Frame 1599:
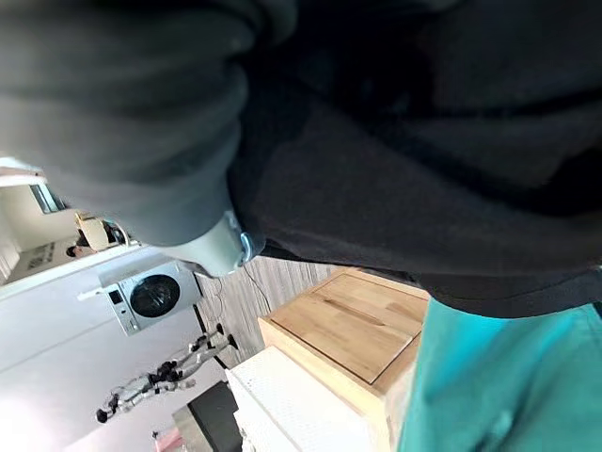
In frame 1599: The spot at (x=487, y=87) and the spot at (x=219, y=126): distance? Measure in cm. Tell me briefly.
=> It comes to 6.6 centimetres.
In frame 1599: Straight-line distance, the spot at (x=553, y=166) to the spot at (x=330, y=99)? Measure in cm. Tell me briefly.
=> Roughly 6.3 centimetres in a straight line.
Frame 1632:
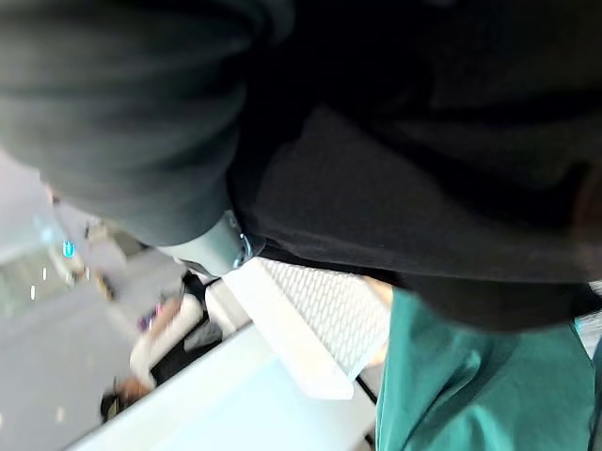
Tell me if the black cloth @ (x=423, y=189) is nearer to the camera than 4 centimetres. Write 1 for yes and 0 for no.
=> 0
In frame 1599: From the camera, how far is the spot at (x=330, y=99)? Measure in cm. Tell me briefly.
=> Estimated at 7.5 centimetres.
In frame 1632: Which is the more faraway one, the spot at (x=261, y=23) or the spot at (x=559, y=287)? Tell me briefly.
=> The spot at (x=559, y=287) is farther.
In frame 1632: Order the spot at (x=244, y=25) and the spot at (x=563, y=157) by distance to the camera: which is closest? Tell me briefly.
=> The spot at (x=244, y=25) is the nearer one.
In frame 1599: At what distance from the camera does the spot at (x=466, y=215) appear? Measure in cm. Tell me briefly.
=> Roughly 7.9 centimetres.
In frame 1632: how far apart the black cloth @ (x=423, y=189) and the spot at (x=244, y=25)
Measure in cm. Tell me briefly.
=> Around 5.9 centimetres, point to point.
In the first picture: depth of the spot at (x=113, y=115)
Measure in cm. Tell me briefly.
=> Looks like 4.8 centimetres.
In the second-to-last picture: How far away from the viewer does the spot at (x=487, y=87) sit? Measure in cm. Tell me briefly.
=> The spot at (x=487, y=87) sits about 7.0 centimetres away.
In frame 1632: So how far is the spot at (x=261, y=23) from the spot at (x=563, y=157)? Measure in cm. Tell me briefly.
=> Estimated: 8.5 centimetres.
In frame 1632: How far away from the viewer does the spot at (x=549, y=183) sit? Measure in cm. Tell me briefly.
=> Around 8.1 centimetres.
